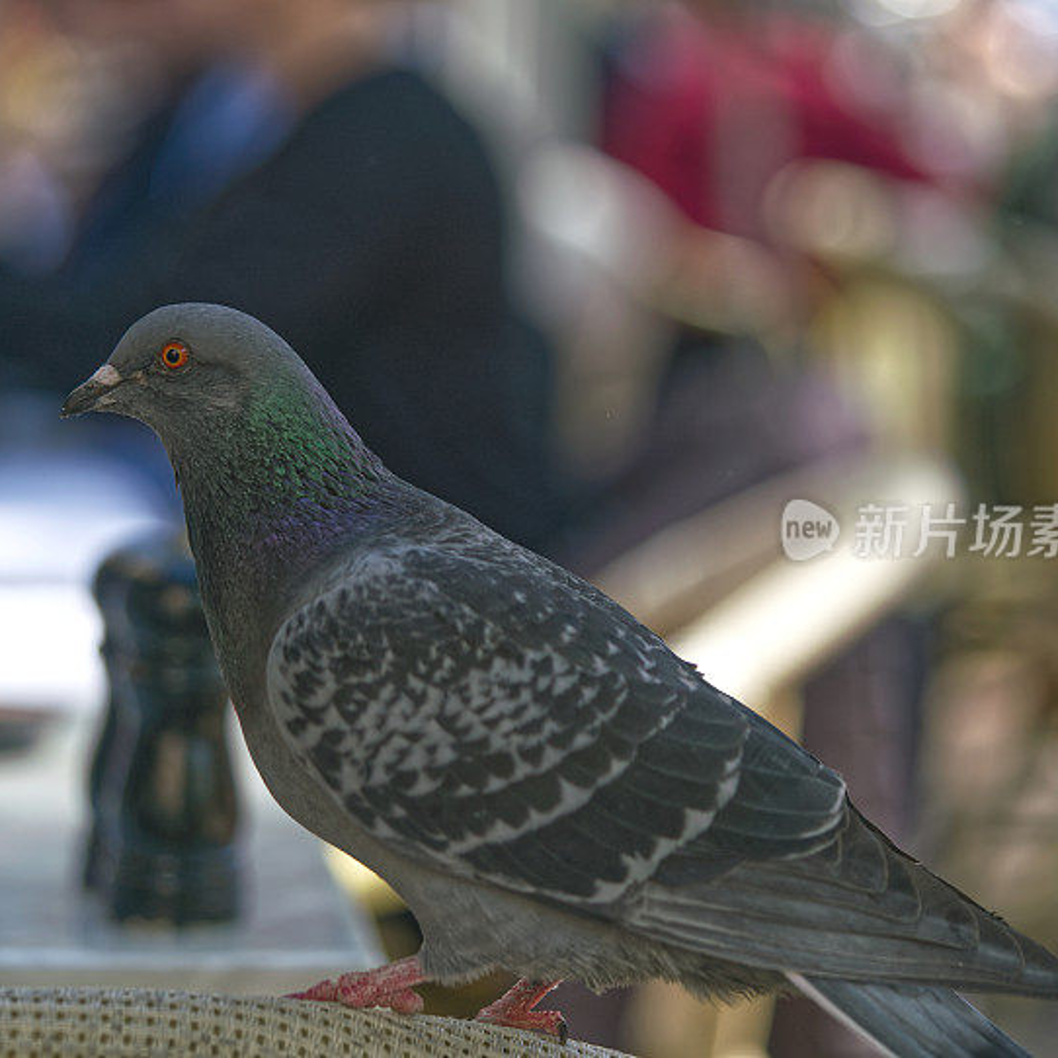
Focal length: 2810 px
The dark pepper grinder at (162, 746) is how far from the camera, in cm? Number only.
91.1
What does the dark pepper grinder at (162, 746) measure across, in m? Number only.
0.043
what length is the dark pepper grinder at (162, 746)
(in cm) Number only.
12.6
